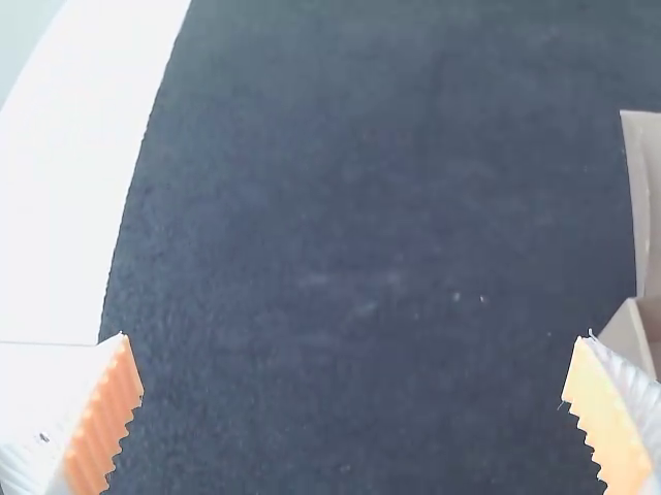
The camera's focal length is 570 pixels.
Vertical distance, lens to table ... 0.387 metres
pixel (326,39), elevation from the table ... 0.000 metres
